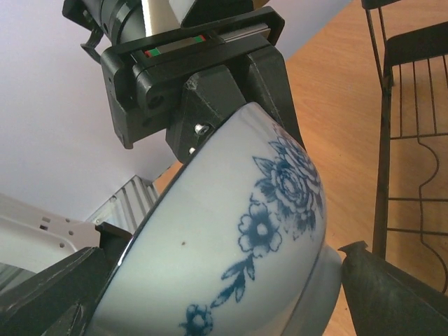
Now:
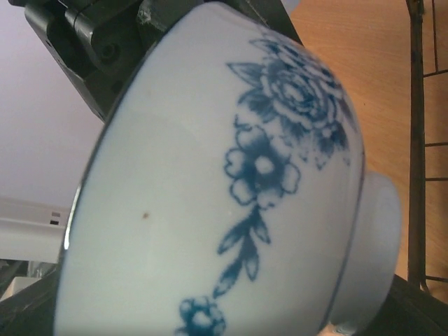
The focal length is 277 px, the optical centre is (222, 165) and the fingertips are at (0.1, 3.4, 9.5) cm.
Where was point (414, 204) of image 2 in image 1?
[376, 250]
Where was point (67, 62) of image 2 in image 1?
[118, 96]
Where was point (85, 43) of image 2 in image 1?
[141, 91]
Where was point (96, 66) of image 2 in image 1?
[141, 107]
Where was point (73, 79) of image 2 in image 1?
[115, 108]
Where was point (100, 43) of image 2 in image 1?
[152, 94]
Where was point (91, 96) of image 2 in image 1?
[125, 125]
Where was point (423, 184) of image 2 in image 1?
[385, 233]
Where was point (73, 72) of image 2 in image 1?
[119, 104]
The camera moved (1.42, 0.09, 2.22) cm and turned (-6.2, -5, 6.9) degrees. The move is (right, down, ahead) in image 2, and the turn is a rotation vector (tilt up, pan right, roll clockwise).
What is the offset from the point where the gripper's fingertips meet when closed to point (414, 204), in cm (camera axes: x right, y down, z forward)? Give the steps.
Same point in image 1: (376, 250)
Lens distortion: small
With the camera's turn undone = (376, 250) rotated by (6.2, 5, -6.9) degrees = (413, 201)
Shift in y = 201 - 204 = -3 px, too small to triangulate
Estimated depth ≈ 23.5 cm
Right of the camera ≈ 16.6 cm
Down from the camera ≈ 3.3 cm
Offset = (right, down, depth) - fingertips = (16.6, 3.3, 23.5) - (0.1, 3.4, 9.5) = (16.5, -0.1, 14.0) cm
Between the fingers? no
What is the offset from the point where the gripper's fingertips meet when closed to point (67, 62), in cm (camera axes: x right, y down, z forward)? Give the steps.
Same point in image 1: (118, 96)
Lens distortion: small
With the camera's turn undone = (118, 96) rotated by (6.2, 5, -6.9) degrees = (133, 78)
Shift in x = 133 - 67 = 66 px
Pixels from centre = 133 - 222 = -89 px
Depth = (focal length * move right - pixels from centre * move ahead) / shift = (277 * 1.42 - (-89) * 2.22) / 66 = (393.34 - (-197.58)) / 66 = 590.92 / 66 = 9.0 cm
Right of the camera = (x - centre x) * depth / focal length = (67 - 222) * 9.0 / 277 = -5.0 cm
Down from the camera = (y - centre y) * depth / focal length = (62 - 165) * 9.0 / 277 = -3.3 cm
Offset = (right, down, depth) - fingertips = (-5.0, -3.3, 9.0) - (0.1, 3.4, 9.5) = (-5.1, -6.7, -0.5) cm
Between the fingers? no
